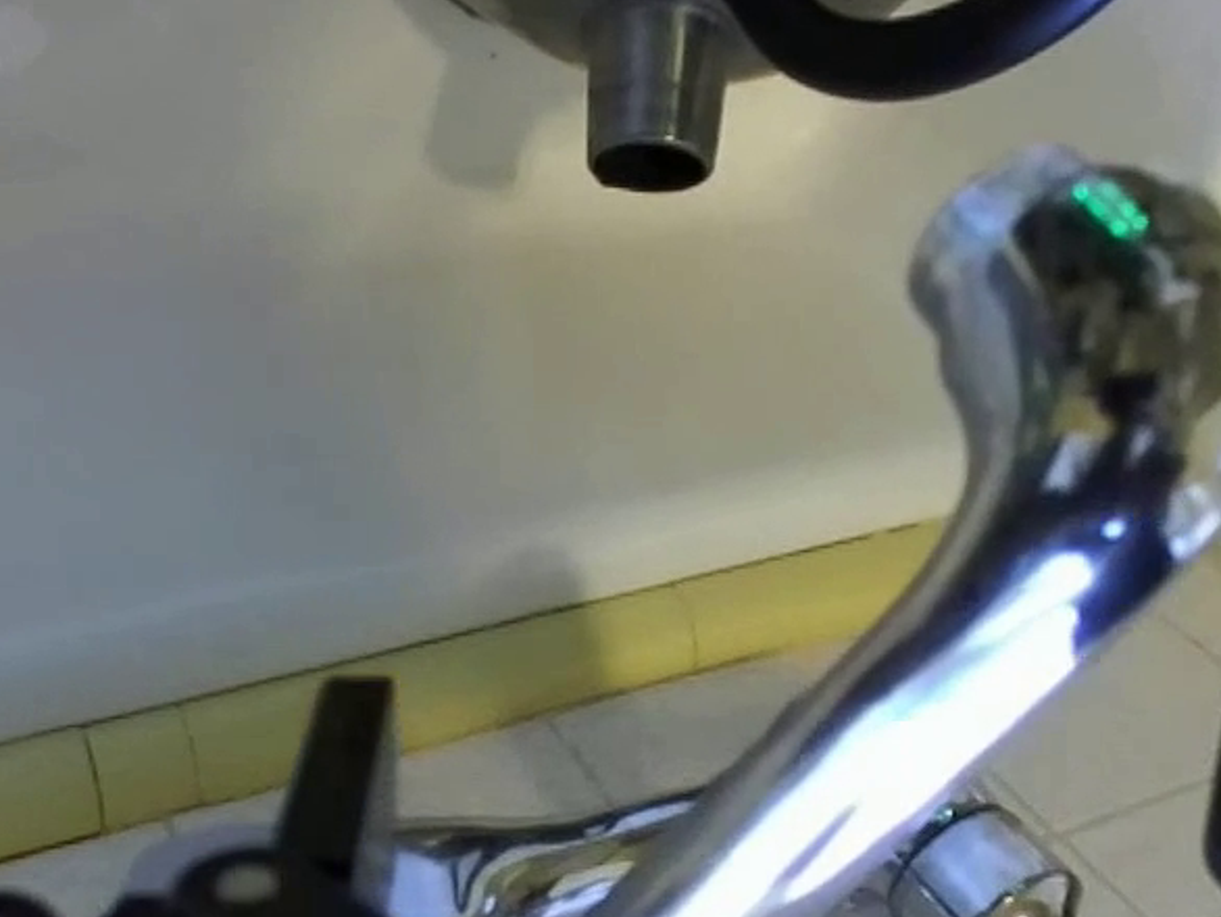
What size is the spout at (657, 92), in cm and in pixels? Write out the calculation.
Real size ≈ 4.8 cm
Edge pixels: (657, 1), (657, 190)
Apparent size = 190 - 1 = 189 px
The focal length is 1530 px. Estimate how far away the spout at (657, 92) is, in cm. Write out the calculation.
Distance from the camera = focal length × real size / apparent size = 1530 × 4.8 / 189 = 38.9 cm
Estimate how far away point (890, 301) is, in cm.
55.5
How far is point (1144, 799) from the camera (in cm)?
44.0
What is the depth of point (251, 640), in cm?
40.5
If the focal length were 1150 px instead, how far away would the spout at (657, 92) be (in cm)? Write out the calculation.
Distance from the camera = focal length × real size / apparent size = 1150 × 4.8 / 189 = 29.2 cm
